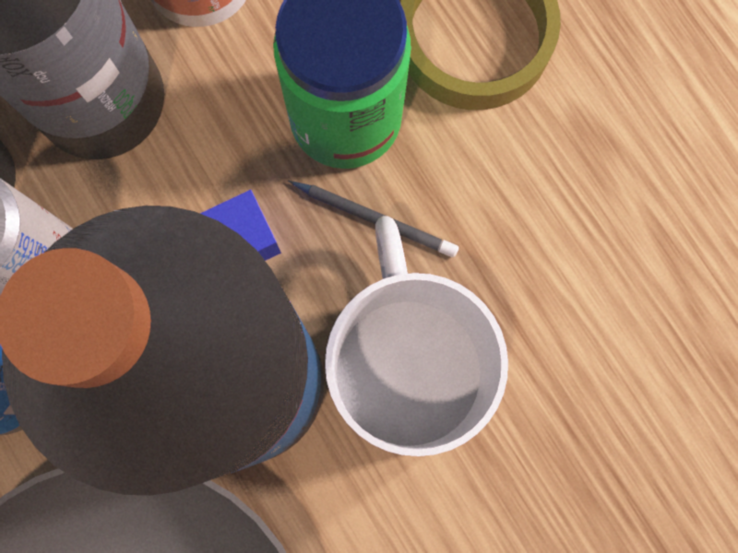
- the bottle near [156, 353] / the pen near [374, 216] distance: 0.302 m.
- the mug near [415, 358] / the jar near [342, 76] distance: 0.170 m.
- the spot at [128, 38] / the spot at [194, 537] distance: 0.259 m.
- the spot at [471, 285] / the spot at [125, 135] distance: 0.210 m.
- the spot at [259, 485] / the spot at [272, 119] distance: 0.207 m.
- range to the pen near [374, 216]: 0.515 m.
